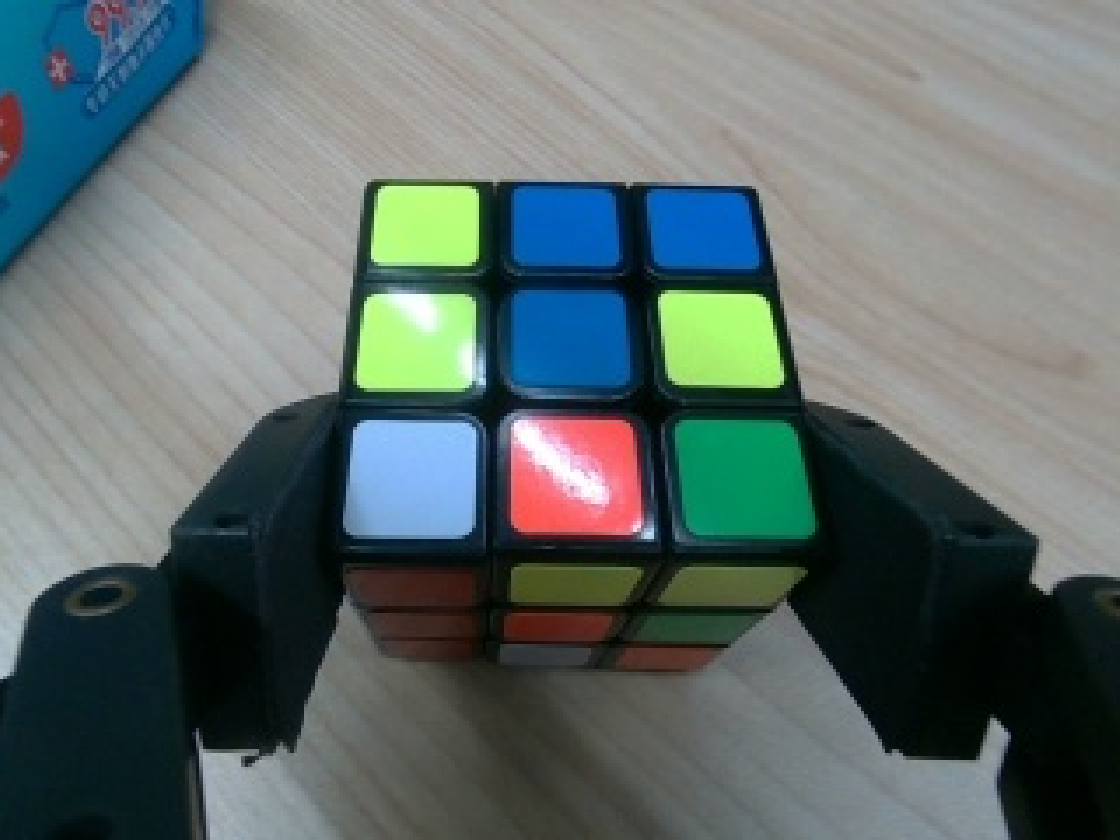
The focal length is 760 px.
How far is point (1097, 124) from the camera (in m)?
0.201
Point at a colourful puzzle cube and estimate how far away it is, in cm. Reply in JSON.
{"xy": [582, 526], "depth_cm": 7.4}
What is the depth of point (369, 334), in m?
0.083
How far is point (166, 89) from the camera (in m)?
0.196
